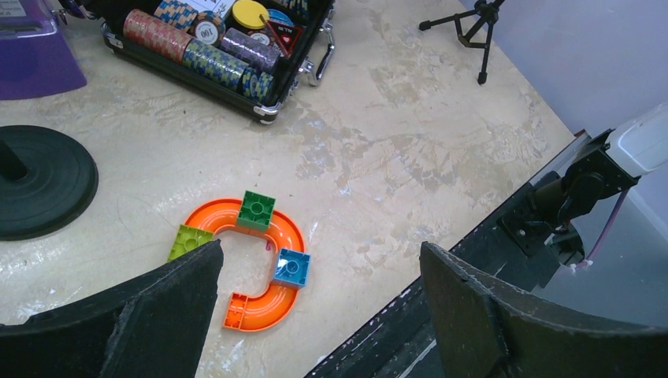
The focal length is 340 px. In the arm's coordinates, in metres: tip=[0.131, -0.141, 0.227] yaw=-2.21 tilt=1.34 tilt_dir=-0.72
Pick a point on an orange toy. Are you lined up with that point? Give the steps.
Orange toy: pixel (256, 313)
Going straight down, the gripper lands at: (251, 312)
Gap right in the picture ≈ 0.004 m
Gap up in the picture ≈ 0.001 m
Picture right, in the arm's axes = (cos(yaw), sin(yaw)) = (cos(-2.21), sin(-2.21)) = (-0.597, -0.803)
Picture up, in the arm's axes = (-sin(yaw), cos(yaw)) = (0.803, -0.597)
Move = gap right × picture right + gap up × picture up = 0.004 × (-0.597, -0.803) + 0.001 × (0.803, -0.597) = (-0.002, -0.004) m
Goal = tip + move = (0.131, -0.141) + (-0.002, -0.004) = (0.129, -0.145) m
Length of the move = √((-0.002)² + (-0.004)²) = 0.004 m
Lined up (within 0.02 m)? 0.004 < 0.02, so yes
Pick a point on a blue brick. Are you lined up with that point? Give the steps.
Blue brick: pixel (291, 267)
Going straight down, the gripper lands at: (251, 312)
Gap right in the picture ≈ 0.031 m
Gap up in the picture ≈ 0.043 m
Picture right, in the arm's axes = (cos(yaw), sin(yaw)) = (cos(-2.21), sin(-2.21)) = (-0.597, -0.803)
Picture up, in the arm's axes = (-sin(yaw), cos(yaw)) = (0.803, -0.597)
Move = gap right × picture right + gap up × picture up = 0.031 × (-0.597, -0.803) + 0.043 × (0.803, -0.597) = (0.016, -0.051) m
Goal = tip + move = (0.131, -0.141) + (0.016, -0.051) = (0.147, -0.192) m
Length of the move = √(0.016² + (-0.051)²) = 0.053 m
Lined up (within 0.02 m)? 0.053 ≥ 0.02, so no
